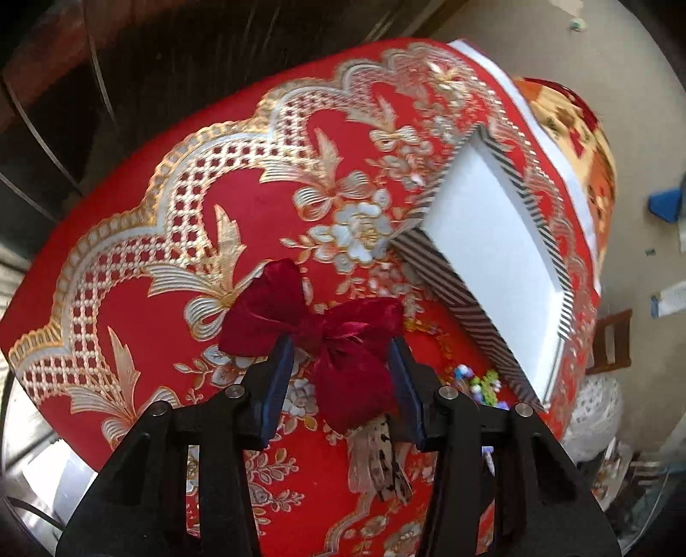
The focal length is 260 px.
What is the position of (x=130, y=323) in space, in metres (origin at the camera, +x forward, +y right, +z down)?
(0.119, -0.124, 0.026)

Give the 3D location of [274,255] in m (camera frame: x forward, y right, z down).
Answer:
(0.164, -0.041, -0.016)

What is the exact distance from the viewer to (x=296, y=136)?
0.595ft

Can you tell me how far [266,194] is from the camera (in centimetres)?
16.6

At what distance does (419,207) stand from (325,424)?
172 millimetres

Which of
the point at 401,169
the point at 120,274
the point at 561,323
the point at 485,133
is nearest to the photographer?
the point at 120,274

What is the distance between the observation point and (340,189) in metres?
0.191

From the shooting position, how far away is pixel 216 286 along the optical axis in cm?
14.6

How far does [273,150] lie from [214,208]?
62 mm

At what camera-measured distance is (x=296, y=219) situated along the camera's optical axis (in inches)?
6.83

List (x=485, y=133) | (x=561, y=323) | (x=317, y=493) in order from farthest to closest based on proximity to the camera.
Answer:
(x=561, y=323) → (x=485, y=133) → (x=317, y=493)

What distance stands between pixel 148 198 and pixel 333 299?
0.143 meters

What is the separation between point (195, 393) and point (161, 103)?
281 millimetres

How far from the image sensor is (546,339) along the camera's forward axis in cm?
31.8

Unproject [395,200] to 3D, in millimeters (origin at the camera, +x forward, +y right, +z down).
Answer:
(213, 48, -67)

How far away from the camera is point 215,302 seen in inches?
5.69

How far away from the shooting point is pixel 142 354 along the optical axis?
120 millimetres

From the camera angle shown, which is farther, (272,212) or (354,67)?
(354,67)

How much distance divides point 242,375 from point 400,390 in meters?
0.099

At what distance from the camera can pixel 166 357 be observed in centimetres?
12.7

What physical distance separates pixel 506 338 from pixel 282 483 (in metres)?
0.273

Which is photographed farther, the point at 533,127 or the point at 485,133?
the point at 533,127
